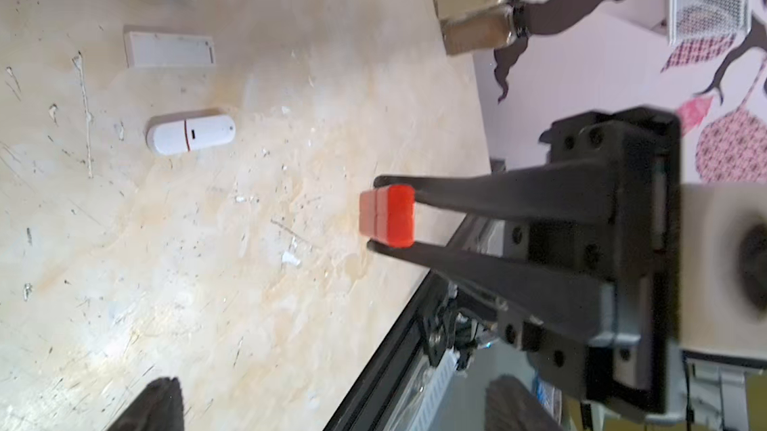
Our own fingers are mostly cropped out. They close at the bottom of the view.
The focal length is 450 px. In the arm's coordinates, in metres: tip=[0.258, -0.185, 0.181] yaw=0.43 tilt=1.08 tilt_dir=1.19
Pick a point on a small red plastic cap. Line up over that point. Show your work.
Small red plastic cap: at (385, 203)
Going straight down, the gripper lands at: (13, 322)
Gap right in the picture ≈ 0.051 m
Gap up in the picture ≈ 0.044 m
Picture right, in the arm's axes = (cos(yaw), sin(yaw)) = (cos(0.43), sin(0.43)) = (0.909, 0.417)
Picture up, in the arm's axes = (-sin(yaw), cos(yaw)) = (-0.417, 0.909)
Move = gap right × picture right + gap up × picture up = 0.051 × (0.909, 0.417) + 0.044 × (-0.417, 0.909) = (0.028, 0.061) m
New position = tip + move = (0.258, -0.185) + (0.028, 0.061) = (0.286, -0.124) m
Distance to move = √(0.028² + 0.061²) = 0.067 m
Lined up already (within 0.02 m)? 0.067 ≥ 0.02, so no
